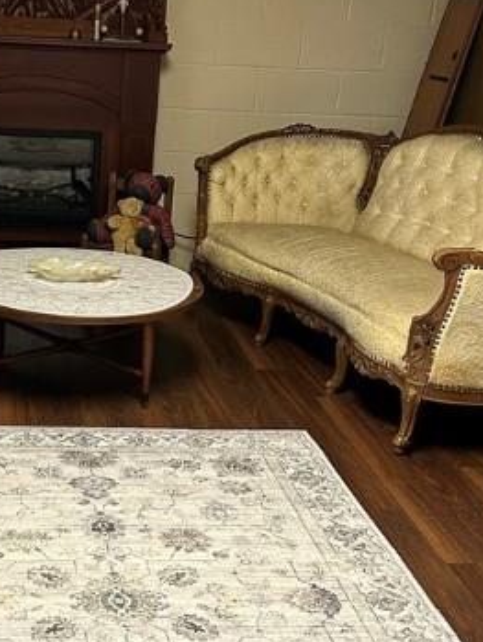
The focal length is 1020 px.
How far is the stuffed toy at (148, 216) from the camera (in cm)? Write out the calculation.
Opposite edges: (148, 171), (148, 256)
True size ≈ 40.9 cm
Apparent size = 256 - 171 = 85 px
Depth = focal length × true size / apparent size = 1020 × 40.9 / 85 = 490.8 cm
